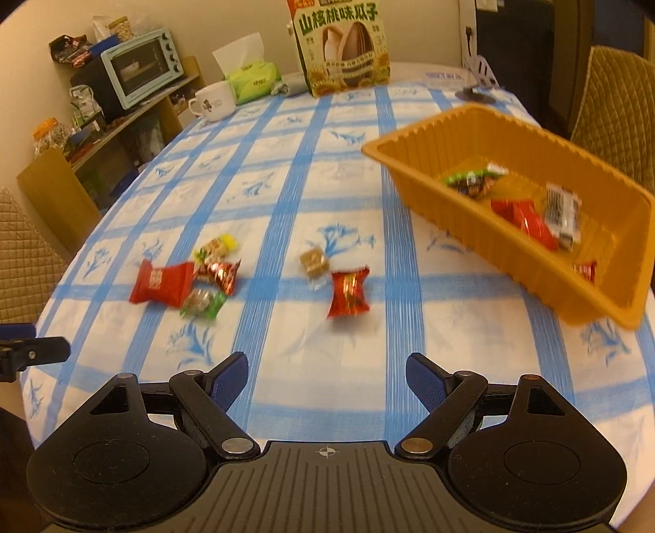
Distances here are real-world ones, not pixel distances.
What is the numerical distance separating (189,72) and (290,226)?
4.672ft

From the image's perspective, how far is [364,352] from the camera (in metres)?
0.21

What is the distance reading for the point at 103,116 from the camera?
84.2 centimetres

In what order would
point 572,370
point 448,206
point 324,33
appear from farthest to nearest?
point 324,33 > point 448,206 > point 572,370

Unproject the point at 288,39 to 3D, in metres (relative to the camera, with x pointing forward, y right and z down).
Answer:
(1.015, -0.167, -1.060)

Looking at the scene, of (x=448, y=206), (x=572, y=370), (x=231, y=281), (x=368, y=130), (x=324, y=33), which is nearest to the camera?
(x=572, y=370)

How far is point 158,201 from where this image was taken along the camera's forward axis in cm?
42.1

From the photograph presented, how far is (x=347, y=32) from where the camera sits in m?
0.47

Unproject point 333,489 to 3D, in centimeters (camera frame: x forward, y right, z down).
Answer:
(4.5, 0.1, 3.6)

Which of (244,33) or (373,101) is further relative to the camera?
(244,33)

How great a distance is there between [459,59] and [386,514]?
4.781 feet

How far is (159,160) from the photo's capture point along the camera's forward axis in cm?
54.7

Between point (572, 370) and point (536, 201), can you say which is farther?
point (536, 201)

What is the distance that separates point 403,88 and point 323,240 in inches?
19.31

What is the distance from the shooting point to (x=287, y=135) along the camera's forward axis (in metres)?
0.47

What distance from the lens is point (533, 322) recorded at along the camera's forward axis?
0.652 feet

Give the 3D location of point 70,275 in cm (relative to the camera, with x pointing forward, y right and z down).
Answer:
(36.0, -40.7, -1.3)

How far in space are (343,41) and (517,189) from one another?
1.558ft

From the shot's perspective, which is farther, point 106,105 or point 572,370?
point 106,105

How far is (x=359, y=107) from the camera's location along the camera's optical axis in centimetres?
50.3

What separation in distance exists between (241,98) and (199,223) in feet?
1.62

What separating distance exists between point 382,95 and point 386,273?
0.48m

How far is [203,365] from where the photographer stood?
22.8 cm
